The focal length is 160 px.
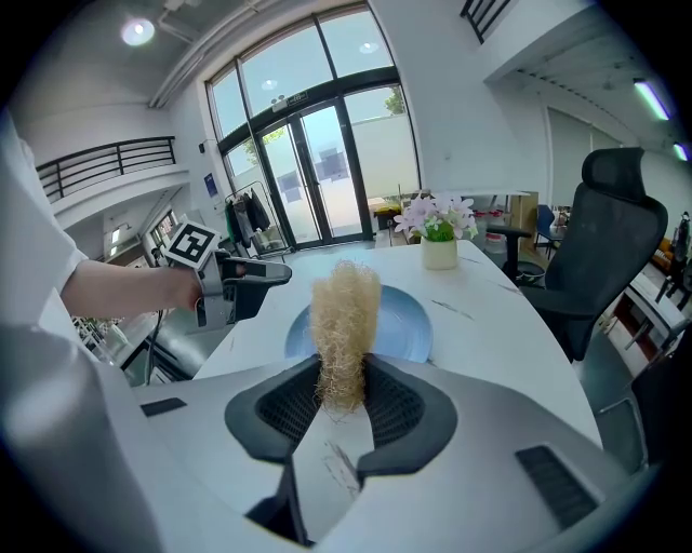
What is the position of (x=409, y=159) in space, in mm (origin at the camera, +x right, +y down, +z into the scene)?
(993, -1736, 2081)

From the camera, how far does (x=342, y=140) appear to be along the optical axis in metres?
2.14

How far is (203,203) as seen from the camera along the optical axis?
2.82 meters

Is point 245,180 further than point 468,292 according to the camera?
Yes

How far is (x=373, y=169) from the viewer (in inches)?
90.08

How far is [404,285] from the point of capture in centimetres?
38.3

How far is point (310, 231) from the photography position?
3.07m

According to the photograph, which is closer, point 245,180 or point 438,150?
point 438,150

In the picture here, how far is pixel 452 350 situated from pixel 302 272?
507 mm

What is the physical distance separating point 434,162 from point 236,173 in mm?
3586

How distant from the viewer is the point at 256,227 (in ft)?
8.92

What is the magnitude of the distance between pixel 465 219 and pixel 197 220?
4.67 m

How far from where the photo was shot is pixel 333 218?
284.5 centimetres

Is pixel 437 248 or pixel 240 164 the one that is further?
pixel 240 164

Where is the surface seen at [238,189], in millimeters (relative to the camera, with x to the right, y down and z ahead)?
(-2193, -1757, 2840)

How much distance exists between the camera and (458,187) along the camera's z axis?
1851 mm

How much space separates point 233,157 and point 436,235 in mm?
3991
